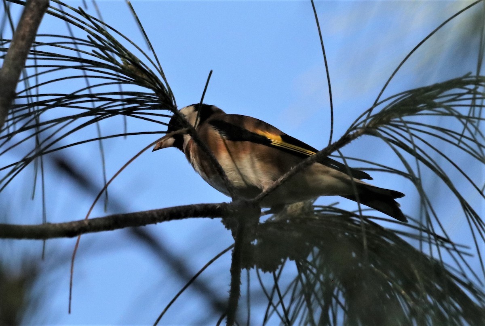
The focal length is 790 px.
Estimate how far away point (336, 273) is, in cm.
24.0
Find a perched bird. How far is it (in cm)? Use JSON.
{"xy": [267, 162], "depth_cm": 36.2}
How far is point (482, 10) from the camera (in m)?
0.21
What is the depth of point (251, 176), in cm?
35.7
